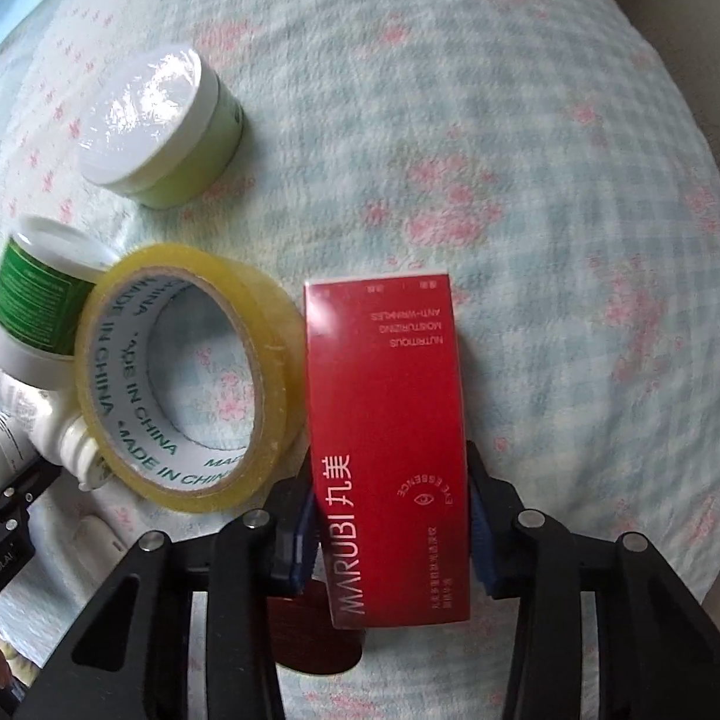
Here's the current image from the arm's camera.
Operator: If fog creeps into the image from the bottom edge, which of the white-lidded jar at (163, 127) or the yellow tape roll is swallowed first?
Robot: the yellow tape roll
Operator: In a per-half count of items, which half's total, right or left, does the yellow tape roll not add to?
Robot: right
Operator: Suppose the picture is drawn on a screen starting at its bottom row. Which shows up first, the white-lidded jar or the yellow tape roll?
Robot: the yellow tape roll
